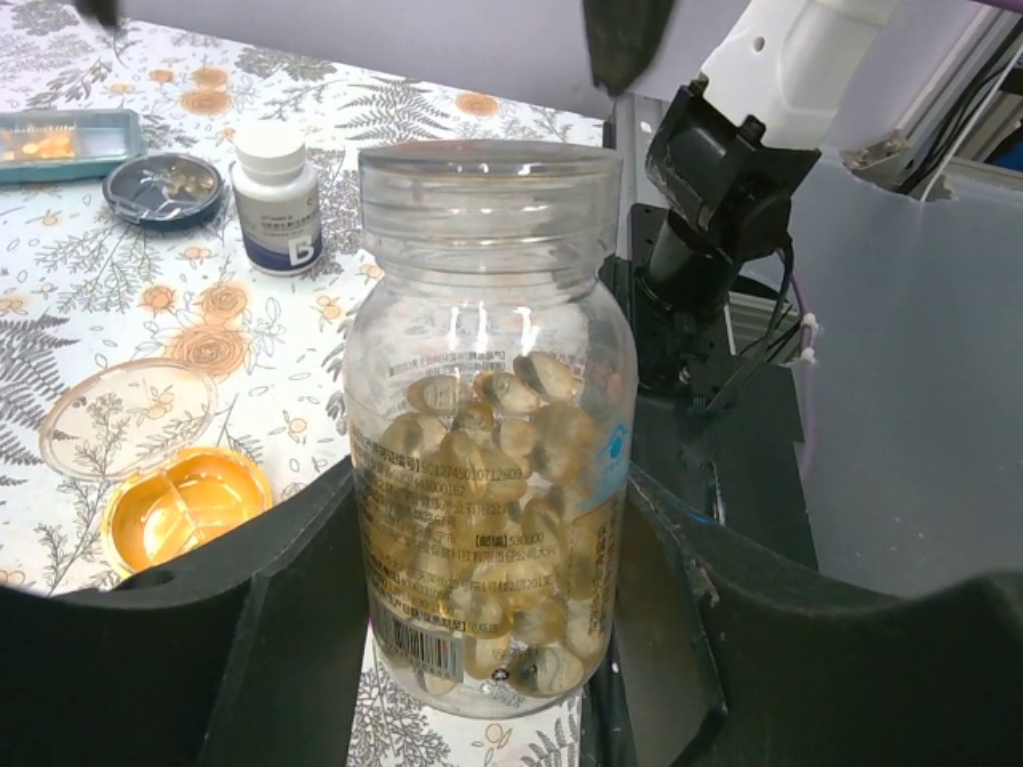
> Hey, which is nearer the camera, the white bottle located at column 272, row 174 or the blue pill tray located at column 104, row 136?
That would be the white bottle.
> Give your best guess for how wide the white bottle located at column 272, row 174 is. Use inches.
It measures about 2 inches.
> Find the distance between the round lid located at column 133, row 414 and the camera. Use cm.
About 34 centimeters.
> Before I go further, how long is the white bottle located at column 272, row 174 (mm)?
95 millimeters.
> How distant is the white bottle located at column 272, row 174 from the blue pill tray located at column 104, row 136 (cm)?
I'd say 19 centimeters.
